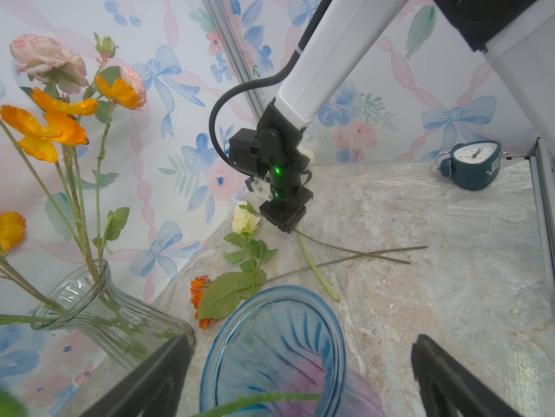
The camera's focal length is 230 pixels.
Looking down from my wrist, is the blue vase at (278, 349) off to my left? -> yes
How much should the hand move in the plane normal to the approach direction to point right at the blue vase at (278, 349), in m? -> left: 0.018, down: 0.093
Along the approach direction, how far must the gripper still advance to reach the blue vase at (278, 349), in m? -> 0.062
